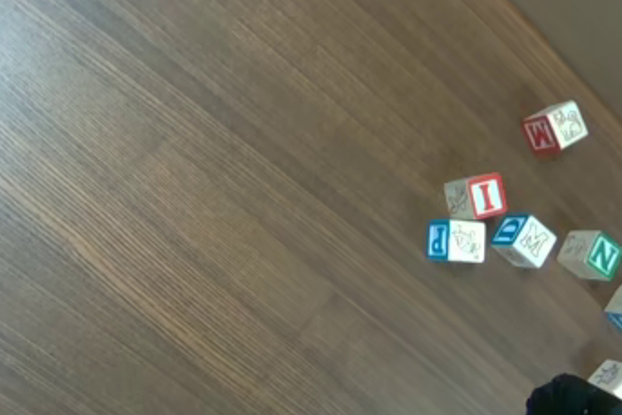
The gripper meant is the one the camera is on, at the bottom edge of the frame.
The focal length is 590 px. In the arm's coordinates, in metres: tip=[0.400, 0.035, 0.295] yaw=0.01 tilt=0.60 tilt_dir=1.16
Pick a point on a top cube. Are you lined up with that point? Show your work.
Top cube: at (555, 131)
Spot straight below the gripper: (132, 286)
Error right in the image ≈ 0.318 m
Error up in the image ≈ 0.120 m
Image right, in the arm's axes = (cos(yaw), sin(yaw)) = (cos(0.01), sin(0.01)) = (1.000, 0.010)
Image up, in the arm's axes = (-sin(yaw), cos(yaw)) = (-0.010, 1.000)
Move = error right × image right + error up × image up = 0.318 × (1.000, 0.010) + 0.120 × (-0.010, 1.000) = (0.317, 0.123) m
Goal = tip + move = (0.400, 0.035) + (0.317, 0.123) = (0.717, 0.158) m
Distance to move = √(0.317² + 0.123²) = 0.340 m
Lined up (within 0.02 m)? 0.340 ≥ 0.02, so no
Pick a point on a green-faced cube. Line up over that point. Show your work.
Green-faced cube: at (592, 252)
Spot straight below the gripper: (132, 286)
Error right in the image ≈ 0.350 m
Error up in the image ≈ 0.025 m
Image right, in the arm's axes = (cos(yaw), sin(yaw)) = (cos(0.01), sin(0.01)) = (1.000, 0.010)
Image up, in the arm's axes = (-sin(yaw), cos(yaw)) = (-0.010, 1.000)
Move = error right × image right + error up × image up = 0.350 × (1.000, 0.010) + 0.025 × (-0.010, 1.000) = (0.350, 0.029) m
Goal = tip + move = (0.400, 0.035) + (0.350, 0.029) = (0.750, 0.064) m
Distance to move = √(0.350² + 0.029²) = 0.351 m
Lined up before the move (within 0.02 m)? 0.351 ≥ 0.02, so no
